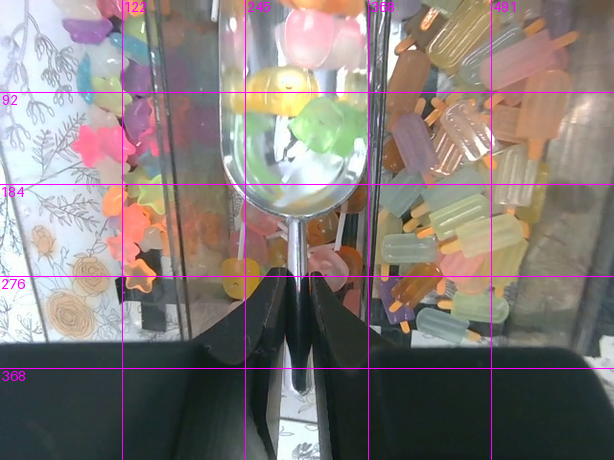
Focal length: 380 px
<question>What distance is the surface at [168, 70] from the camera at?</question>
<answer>19cm</answer>
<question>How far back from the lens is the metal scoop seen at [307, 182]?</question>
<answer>13cm</answer>
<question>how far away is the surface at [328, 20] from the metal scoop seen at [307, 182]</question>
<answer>5cm</answer>
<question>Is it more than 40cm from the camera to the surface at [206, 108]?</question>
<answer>No</answer>
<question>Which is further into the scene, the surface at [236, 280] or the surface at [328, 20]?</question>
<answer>The surface at [236, 280]</answer>
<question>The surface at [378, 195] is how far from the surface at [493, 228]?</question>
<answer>6cm</answer>
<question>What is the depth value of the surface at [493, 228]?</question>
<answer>19cm</answer>
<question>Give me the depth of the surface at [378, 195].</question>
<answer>19cm</answer>
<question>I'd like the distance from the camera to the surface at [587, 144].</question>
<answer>17cm</answer>
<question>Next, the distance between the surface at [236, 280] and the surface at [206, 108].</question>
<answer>9cm</answer>
